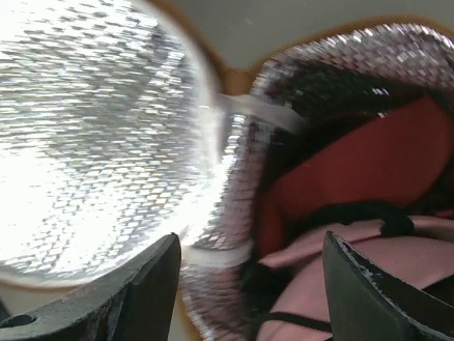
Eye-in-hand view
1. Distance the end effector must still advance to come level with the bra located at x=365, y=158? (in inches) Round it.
The fingertips would come level with the bra located at x=365, y=158 after a forward move of 3 in.
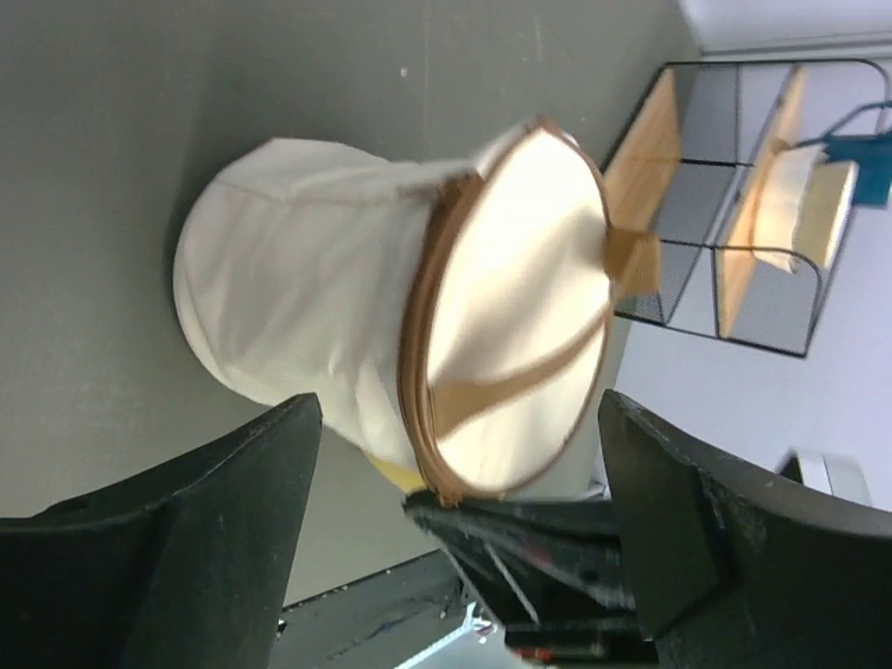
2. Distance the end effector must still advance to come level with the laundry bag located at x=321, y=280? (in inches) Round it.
The fingertips would come level with the laundry bag located at x=321, y=280 after a forward move of 3 in.
